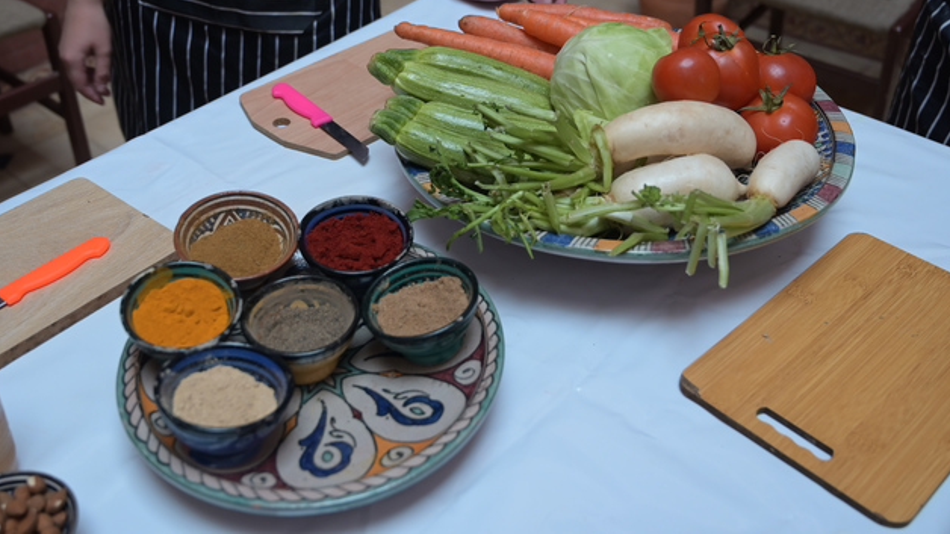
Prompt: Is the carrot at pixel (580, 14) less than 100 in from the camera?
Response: Yes

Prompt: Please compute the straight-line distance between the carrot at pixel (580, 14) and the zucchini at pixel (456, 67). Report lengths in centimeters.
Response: Estimated: 20.3 cm.

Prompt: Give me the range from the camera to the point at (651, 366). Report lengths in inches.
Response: Its depth is about 39.5 in.

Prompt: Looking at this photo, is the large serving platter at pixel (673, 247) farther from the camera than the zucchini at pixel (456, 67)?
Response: No

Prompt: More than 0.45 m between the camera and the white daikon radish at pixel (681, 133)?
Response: Yes

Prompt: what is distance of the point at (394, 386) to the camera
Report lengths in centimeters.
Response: Looks like 94.6 cm.

